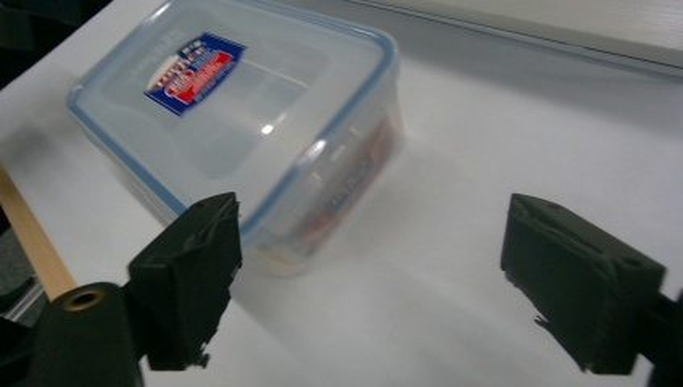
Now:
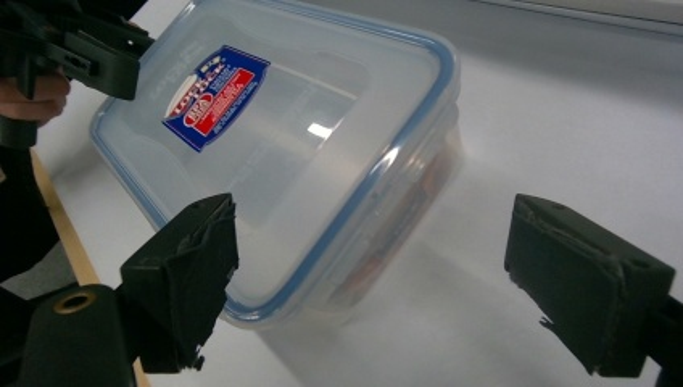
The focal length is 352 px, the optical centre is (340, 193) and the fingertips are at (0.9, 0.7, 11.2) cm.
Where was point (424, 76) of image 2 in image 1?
[370, 61]
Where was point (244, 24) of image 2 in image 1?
[222, 17]
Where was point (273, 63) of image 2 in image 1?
[248, 49]
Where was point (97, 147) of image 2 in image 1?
[75, 116]
